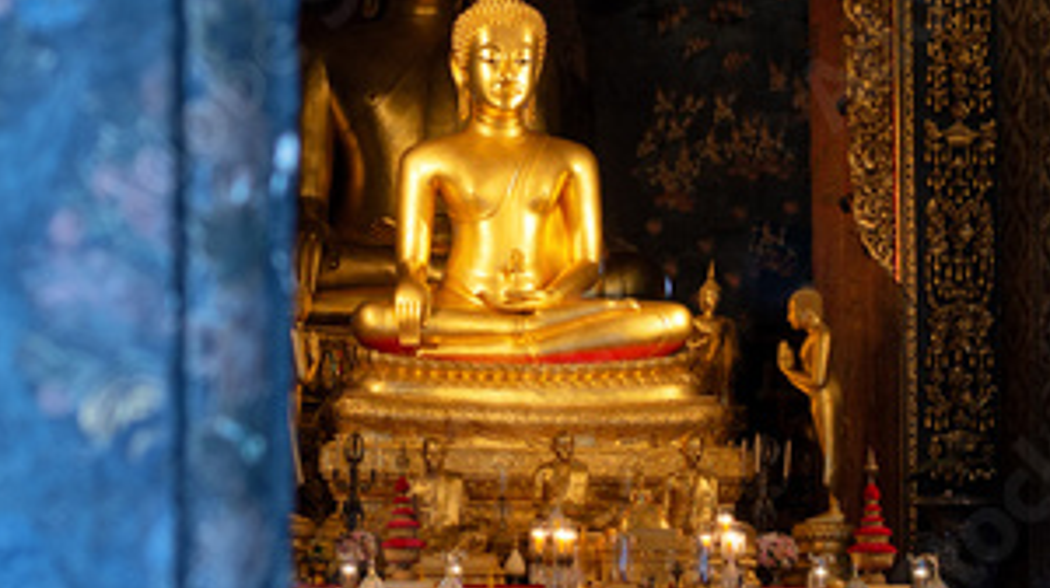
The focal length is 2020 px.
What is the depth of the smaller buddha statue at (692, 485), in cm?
647.7
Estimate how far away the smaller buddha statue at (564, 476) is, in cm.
688.5
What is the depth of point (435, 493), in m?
6.49
